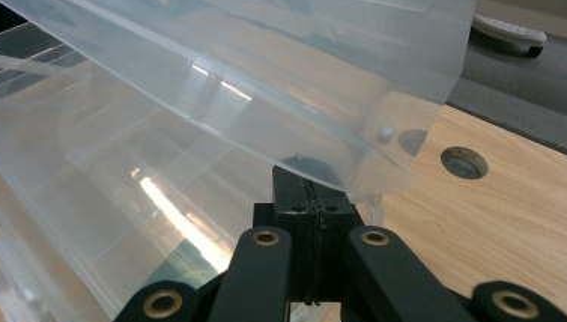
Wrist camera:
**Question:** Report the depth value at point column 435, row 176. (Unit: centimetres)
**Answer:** 36.3 cm.

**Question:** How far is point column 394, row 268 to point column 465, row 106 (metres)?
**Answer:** Around 1.487 m, point to point.

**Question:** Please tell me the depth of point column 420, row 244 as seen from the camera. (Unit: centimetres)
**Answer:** That's 30.9 cm.

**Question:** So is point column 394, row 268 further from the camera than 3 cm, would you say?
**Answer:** yes

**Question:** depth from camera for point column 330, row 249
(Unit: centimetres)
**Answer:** Around 8.4 cm.

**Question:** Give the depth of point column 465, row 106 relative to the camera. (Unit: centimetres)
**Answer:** I'd say 134.5 cm.

